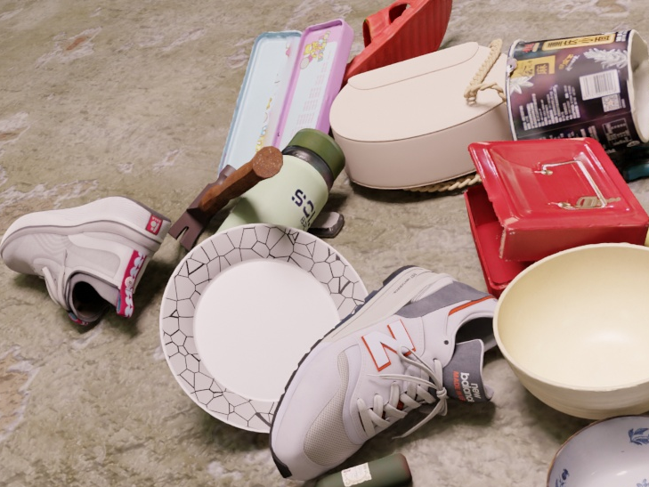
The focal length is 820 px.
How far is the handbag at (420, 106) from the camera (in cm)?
91.1
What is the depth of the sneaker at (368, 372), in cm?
64.2
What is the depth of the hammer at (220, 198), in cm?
82.7
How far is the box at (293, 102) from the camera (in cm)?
100.1
